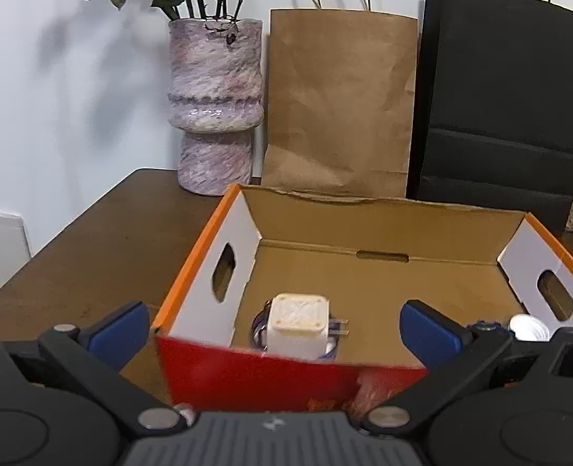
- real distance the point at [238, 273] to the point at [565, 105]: 18 inches
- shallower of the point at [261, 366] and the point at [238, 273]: The point at [261, 366]
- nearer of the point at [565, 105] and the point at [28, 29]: The point at [565, 105]
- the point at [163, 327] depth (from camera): 8 inches
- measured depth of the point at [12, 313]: 11 inches
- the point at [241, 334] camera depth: 12 inches
